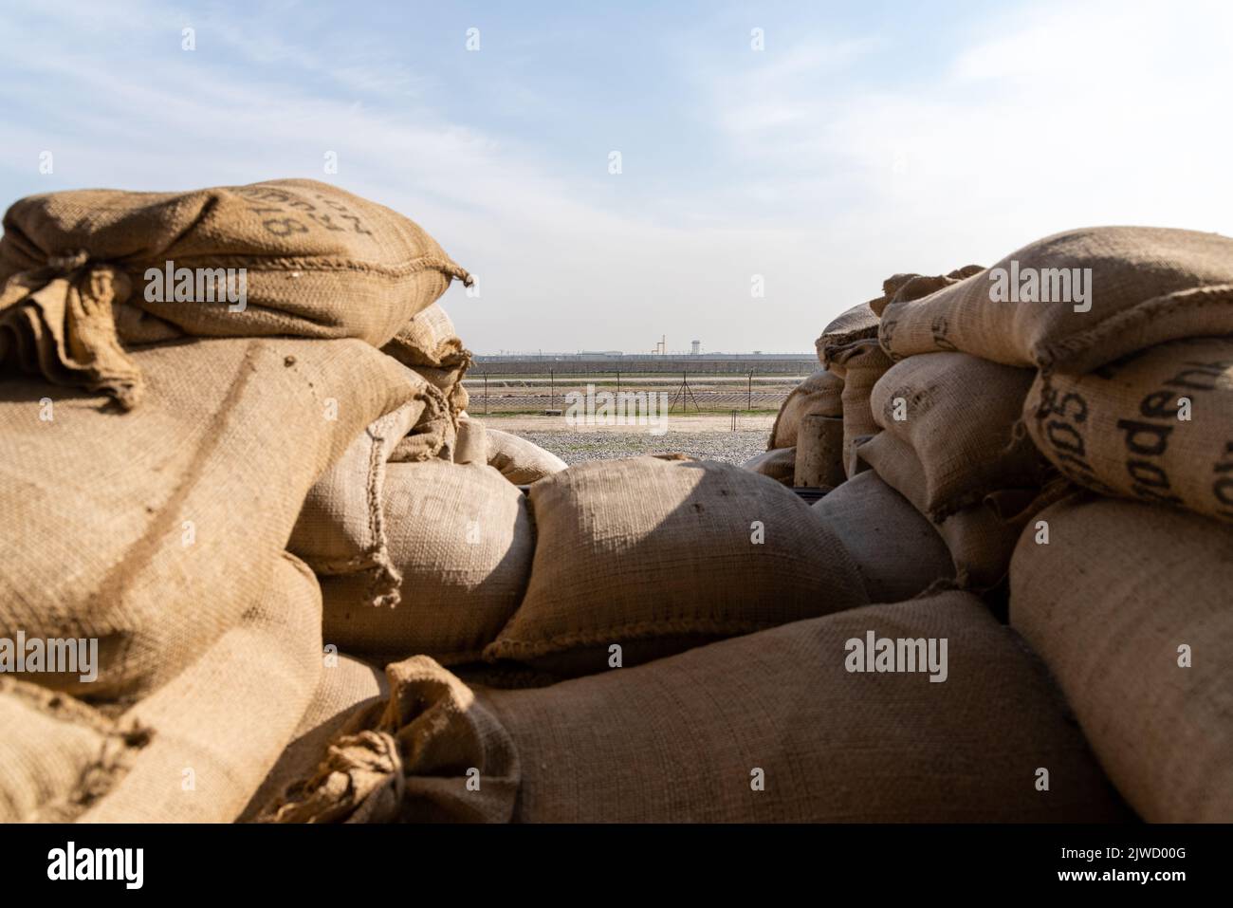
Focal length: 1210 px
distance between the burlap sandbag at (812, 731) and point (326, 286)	611 mm
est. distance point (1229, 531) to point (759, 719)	439 mm
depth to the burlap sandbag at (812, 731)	1075 mm
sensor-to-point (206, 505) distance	1039 mm
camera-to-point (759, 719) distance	1089 mm
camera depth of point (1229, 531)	1050 mm
